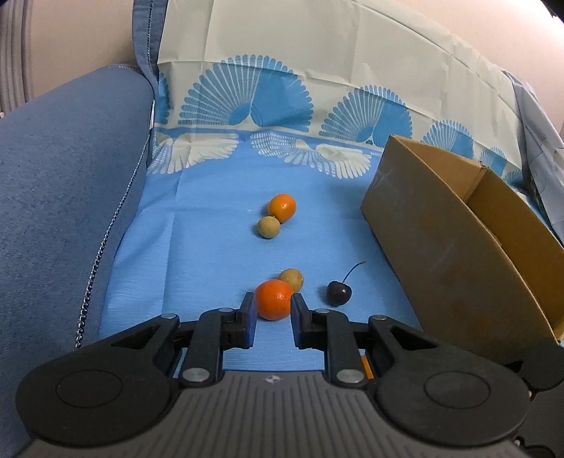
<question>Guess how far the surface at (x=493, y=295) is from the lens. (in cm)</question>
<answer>17.5 centimeters</answer>
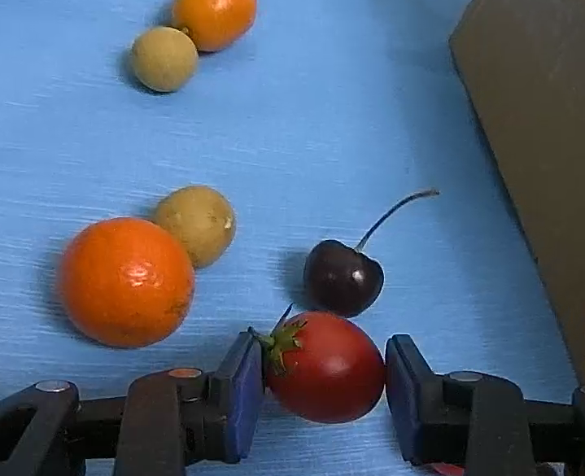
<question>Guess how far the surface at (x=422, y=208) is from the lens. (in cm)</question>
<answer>25.6 centimeters</answer>
